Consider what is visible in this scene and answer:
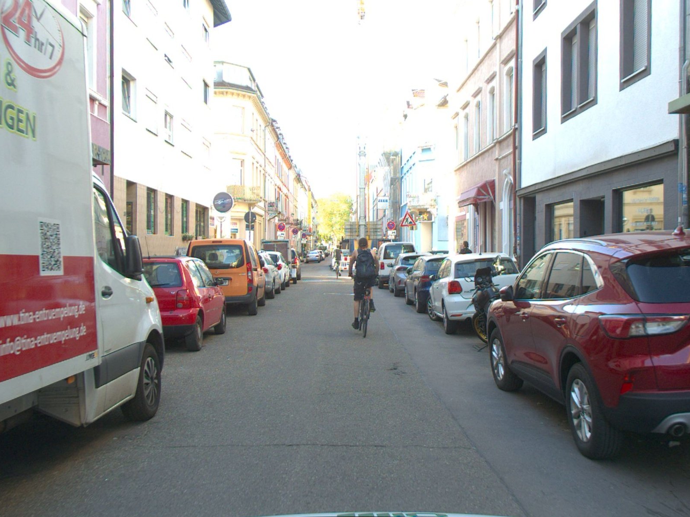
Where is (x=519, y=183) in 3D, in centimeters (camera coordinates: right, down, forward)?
(550, -224, 2177)

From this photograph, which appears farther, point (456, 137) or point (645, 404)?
point (456, 137)

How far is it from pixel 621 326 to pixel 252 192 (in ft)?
153

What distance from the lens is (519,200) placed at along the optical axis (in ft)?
71.6

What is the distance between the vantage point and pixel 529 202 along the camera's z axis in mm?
21420

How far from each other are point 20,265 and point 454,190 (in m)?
31.4

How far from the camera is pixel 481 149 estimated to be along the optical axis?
2777cm

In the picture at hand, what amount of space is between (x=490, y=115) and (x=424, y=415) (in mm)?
21573

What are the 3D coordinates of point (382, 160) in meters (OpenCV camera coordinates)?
(3.41, -8.47, 62.79)

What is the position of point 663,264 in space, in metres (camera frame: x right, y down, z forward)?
(2.27, 0.04, 4.94)

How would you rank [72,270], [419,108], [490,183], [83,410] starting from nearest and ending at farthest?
[72,270]
[83,410]
[490,183]
[419,108]

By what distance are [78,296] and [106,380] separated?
3.07 ft

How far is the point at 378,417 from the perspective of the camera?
258 inches

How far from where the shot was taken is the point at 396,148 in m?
60.5

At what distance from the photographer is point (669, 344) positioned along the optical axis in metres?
4.71

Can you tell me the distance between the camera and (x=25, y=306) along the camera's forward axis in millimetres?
3809

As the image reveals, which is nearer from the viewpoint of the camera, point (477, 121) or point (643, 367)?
point (643, 367)

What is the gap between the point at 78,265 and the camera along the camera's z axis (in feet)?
15.1

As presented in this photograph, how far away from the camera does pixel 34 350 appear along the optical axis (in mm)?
3895

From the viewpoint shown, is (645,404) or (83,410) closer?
(645,404)

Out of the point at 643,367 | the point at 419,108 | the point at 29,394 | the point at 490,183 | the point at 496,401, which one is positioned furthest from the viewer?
the point at 419,108

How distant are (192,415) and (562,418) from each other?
11.7ft

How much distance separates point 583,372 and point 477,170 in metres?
24.0
